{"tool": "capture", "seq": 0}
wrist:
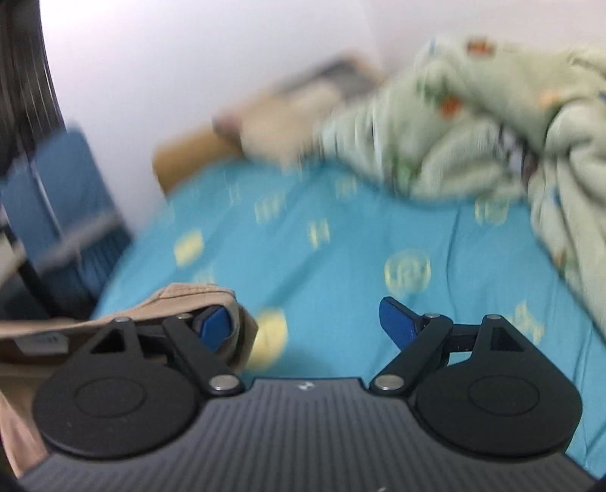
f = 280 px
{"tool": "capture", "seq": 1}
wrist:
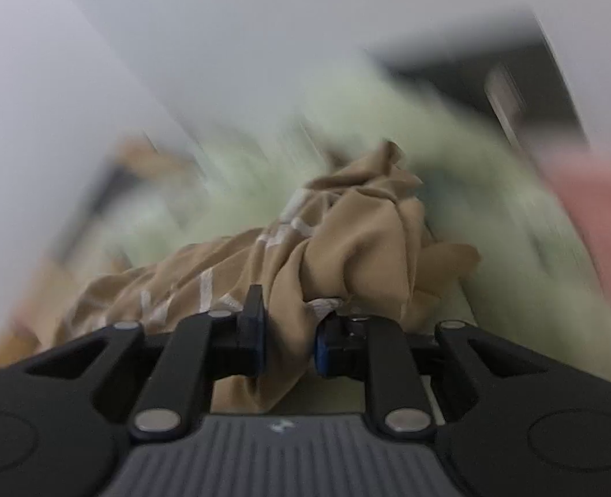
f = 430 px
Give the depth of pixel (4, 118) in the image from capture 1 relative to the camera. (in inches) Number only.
40.3
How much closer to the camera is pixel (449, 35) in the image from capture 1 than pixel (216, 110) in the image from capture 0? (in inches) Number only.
32.3
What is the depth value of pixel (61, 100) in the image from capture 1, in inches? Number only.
42.9
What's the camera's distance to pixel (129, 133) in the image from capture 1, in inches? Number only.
47.3
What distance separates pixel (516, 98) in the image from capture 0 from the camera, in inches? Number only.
10.7
